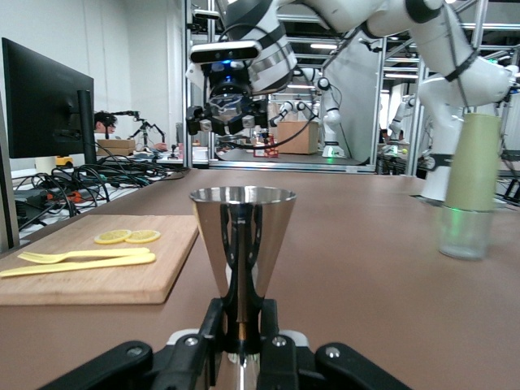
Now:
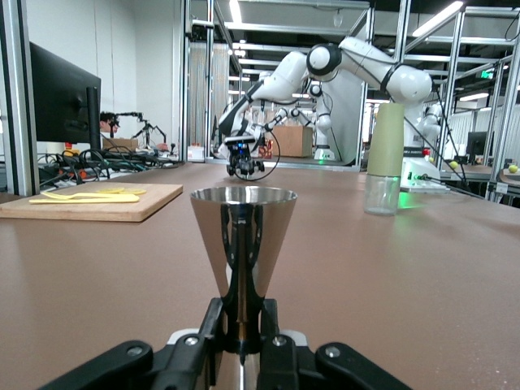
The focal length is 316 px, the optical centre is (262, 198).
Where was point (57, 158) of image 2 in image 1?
[45, 178]
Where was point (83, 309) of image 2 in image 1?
out of view
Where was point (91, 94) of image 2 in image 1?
[83, 98]
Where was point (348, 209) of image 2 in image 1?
[419, 248]
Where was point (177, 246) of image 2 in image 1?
hidden
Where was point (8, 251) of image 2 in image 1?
out of view
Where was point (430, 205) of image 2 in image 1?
[506, 234]
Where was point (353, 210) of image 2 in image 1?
[425, 250]
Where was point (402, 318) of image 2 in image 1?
out of view
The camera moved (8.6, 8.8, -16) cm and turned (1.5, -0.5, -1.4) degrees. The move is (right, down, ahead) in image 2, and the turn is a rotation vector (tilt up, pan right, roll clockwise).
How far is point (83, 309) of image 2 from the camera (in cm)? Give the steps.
Match in image 1: out of view, so can't triangulate
Depth: about 25.0 cm
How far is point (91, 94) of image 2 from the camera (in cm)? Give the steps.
Match in image 1: (83, 98)
Lens distortion: small
Corrected for the turn = (83, 98) rotated by (-1.5, 0.5, 1.4) degrees = (90, 103)
Shift in y = 103 - 94 = 9 px, too small to triangulate
Depth: about 129.6 cm
